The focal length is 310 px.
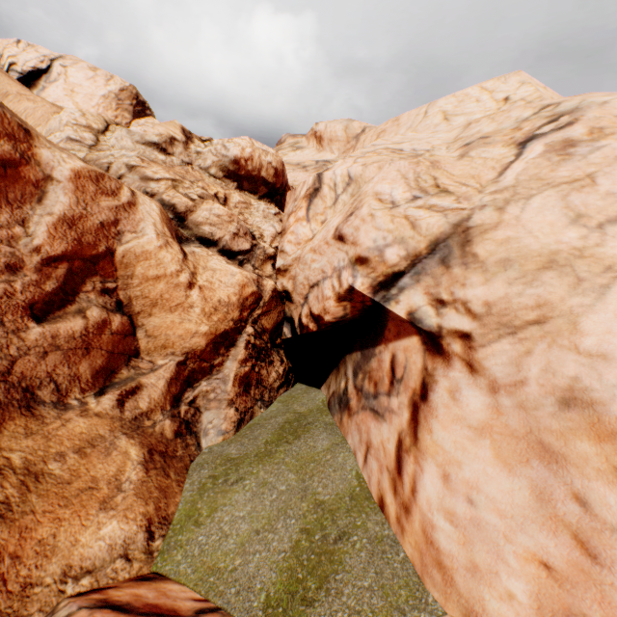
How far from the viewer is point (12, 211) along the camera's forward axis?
571 cm

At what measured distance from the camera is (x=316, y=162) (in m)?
23.6

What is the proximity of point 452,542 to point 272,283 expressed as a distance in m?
8.05

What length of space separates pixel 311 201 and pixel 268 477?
28.2ft

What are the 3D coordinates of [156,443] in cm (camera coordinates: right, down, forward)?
(-398, 355, 809)

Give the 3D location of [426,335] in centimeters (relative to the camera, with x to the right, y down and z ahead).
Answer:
(241, 54, 629)

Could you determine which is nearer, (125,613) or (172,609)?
(125,613)

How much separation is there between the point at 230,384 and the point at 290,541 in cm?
487

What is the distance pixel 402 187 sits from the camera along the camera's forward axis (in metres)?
8.19

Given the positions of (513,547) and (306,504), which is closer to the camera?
(513,547)

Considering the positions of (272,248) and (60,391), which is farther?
(272,248)

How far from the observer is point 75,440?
20.9ft

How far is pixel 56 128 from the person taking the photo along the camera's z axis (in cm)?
999

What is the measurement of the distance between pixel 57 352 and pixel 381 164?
956 cm

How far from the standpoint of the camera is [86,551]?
5.58 metres

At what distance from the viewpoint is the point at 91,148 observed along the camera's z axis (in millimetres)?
9938

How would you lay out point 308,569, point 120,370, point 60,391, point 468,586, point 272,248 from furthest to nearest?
point 272,248, point 120,370, point 60,391, point 308,569, point 468,586

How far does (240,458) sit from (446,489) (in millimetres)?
5892

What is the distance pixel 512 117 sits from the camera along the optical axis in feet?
29.5

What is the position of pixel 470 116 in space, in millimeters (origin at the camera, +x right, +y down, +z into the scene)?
(6969, -8251, 13234)

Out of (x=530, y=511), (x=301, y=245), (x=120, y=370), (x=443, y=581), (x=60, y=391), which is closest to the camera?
(x=530, y=511)

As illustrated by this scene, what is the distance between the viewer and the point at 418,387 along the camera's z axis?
624cm

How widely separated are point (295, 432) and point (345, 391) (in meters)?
2.09
